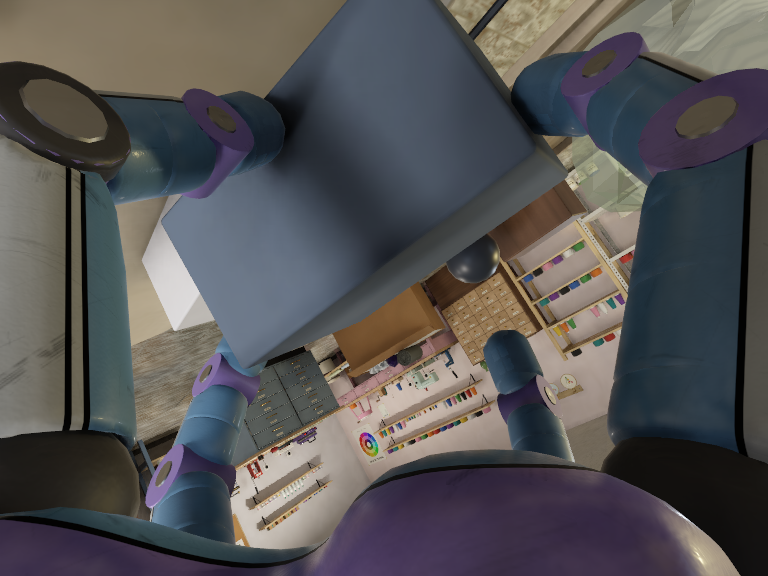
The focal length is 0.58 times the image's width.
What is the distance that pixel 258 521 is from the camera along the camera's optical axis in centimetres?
627.7

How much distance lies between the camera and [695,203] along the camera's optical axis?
67 mm

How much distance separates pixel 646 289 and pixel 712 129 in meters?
0.030

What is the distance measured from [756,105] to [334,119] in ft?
0.337

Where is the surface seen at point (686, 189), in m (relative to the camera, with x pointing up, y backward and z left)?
(0.015, -0.069, -0.046)

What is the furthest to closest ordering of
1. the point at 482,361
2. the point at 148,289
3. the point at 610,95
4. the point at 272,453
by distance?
the point at 272,453, the point at 482,361, the point at 148,289, the point at 610,95

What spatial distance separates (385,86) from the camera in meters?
0.130

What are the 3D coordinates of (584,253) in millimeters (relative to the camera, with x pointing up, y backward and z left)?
(356, -4669, -2068)

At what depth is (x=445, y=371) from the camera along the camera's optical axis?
6.141 m

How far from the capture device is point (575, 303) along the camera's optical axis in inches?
190.21

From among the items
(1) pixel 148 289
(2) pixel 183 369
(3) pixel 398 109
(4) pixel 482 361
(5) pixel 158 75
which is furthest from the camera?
(4) pixel 482 361

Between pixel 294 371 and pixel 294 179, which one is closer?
pixel 294 179

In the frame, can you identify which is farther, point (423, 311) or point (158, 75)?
point (423, 311)

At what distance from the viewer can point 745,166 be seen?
0.216ft

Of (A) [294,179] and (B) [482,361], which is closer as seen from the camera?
(A) [294,179]

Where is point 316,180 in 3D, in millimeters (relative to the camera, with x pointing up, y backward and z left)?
(34, -145, 22)

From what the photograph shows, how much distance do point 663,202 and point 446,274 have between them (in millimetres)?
5432

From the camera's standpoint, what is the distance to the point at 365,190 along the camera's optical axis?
0.450ft

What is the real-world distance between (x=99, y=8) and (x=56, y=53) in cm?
2.9

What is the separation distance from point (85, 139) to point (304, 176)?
76 mm

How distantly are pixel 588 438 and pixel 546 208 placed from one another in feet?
15.265

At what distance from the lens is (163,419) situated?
4.992m

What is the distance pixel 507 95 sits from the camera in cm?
14.3
